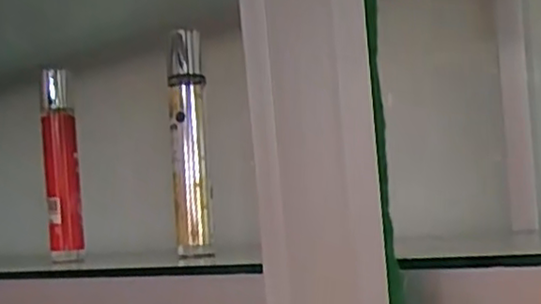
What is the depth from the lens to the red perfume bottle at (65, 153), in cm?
59.9
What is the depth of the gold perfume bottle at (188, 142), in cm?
52.5
